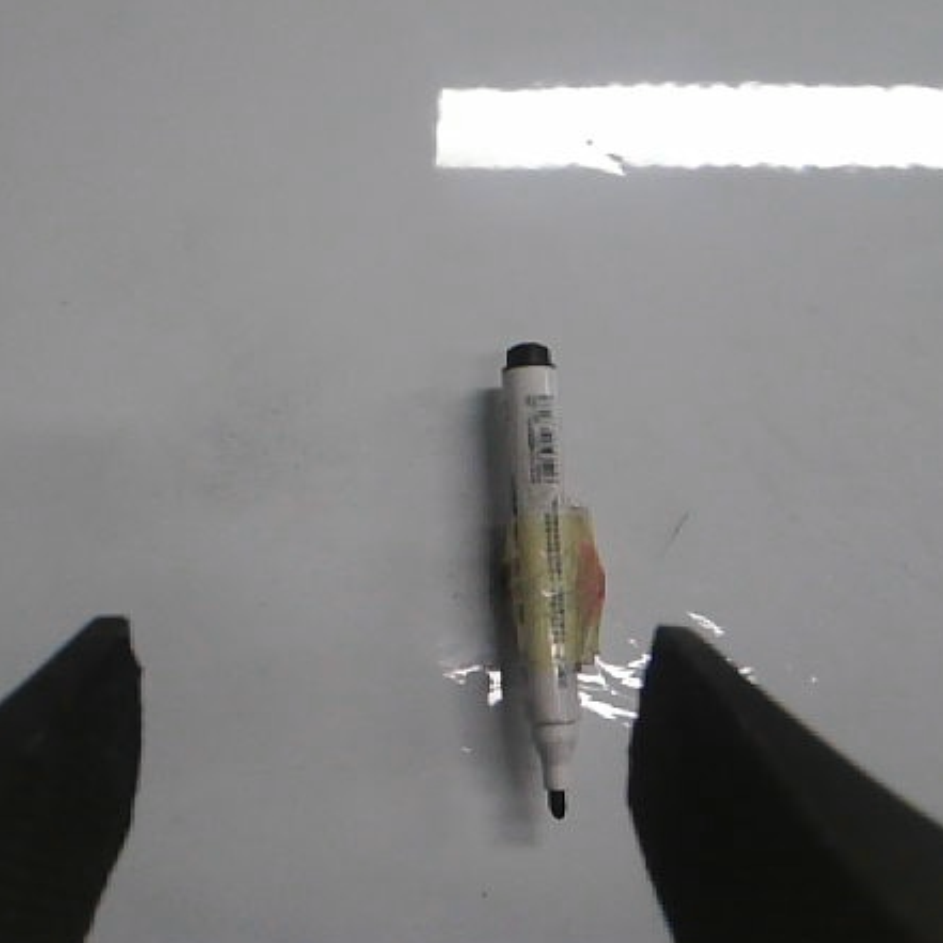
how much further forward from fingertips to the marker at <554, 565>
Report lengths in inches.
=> 6.3in
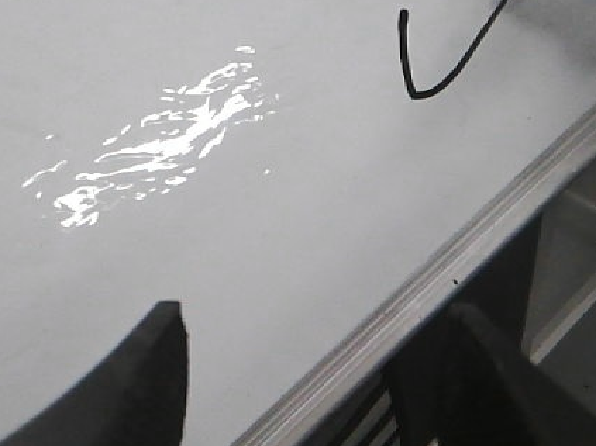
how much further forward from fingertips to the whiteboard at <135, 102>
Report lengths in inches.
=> 5.7in
